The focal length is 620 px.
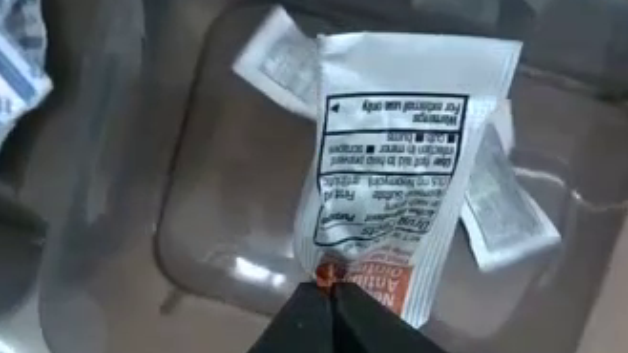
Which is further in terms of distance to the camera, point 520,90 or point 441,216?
point 520,90

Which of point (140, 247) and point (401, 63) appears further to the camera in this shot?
point (140, 247)

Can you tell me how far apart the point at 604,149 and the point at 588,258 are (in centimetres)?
4.3

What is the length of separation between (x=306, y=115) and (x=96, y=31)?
3.41 inches

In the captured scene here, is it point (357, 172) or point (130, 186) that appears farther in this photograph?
point (130, 186)

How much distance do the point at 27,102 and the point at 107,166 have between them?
0.038 metres

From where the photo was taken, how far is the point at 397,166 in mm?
113

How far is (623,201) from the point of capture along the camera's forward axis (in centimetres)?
24.9

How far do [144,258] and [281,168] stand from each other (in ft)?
0.217

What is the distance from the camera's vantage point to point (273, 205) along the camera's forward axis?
0.246 metres

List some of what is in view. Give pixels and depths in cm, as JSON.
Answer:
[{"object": "white sachet", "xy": [411, 174], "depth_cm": 11.3}]

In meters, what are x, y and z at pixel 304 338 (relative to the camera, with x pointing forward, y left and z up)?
(0.081, 0.001, -0.021)

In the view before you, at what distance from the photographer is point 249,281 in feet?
0.813

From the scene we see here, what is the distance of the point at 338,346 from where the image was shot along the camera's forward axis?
0.296 feet

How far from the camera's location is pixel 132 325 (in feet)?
0.812

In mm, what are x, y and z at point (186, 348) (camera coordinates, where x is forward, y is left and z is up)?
(250, 53, -70)

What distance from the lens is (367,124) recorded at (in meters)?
0.110

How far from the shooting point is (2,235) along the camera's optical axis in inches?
9.66
